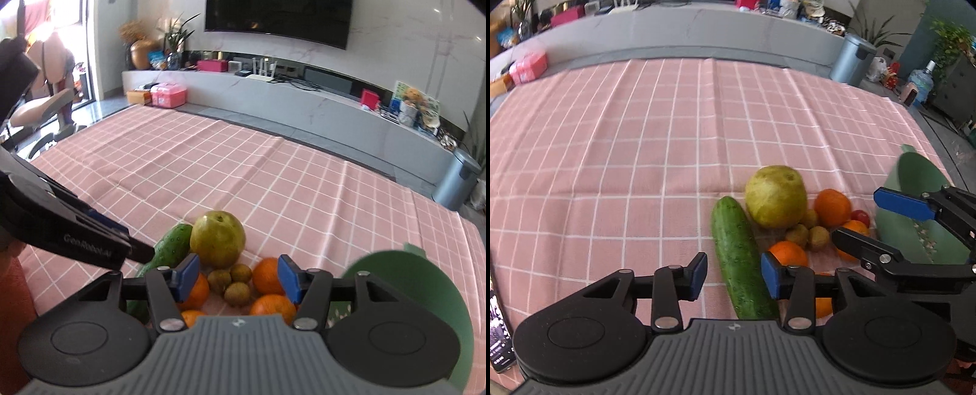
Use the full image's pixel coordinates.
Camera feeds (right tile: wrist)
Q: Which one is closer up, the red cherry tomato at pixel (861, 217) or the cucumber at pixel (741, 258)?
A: The cucumber.
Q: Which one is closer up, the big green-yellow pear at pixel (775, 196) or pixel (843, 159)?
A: The big green-yellow pear at pixel (775, 196).
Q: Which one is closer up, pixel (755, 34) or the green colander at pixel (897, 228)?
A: The green colander at pixel (897, 228).
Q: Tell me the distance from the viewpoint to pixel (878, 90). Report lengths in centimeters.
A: Roughly 149.3 centimeters from the viewpoint.
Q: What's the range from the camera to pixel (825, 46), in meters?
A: Pixel (825, 46) sits about 1.298 meters away.
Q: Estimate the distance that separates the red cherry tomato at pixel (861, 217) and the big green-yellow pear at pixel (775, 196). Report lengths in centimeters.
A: approx 12.9 centimeters
